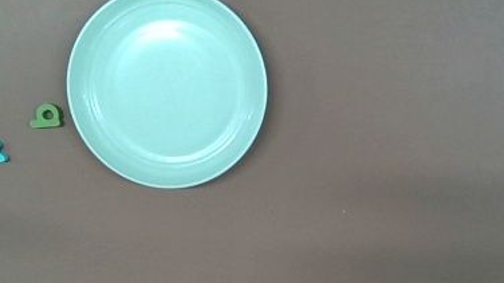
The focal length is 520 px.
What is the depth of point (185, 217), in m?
0.570
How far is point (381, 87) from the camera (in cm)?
53.1
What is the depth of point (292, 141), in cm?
54.6
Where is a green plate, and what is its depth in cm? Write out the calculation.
Pixel: (165, 83)
Edges: (66, 86), (268, 86)
Apparent size = 268 − 66 = 202 px
Actual size ≈ 20.2 cm
Distance = focal length × actual size / apparent size = 520 × 20.2 / 202 = 52.0 cm
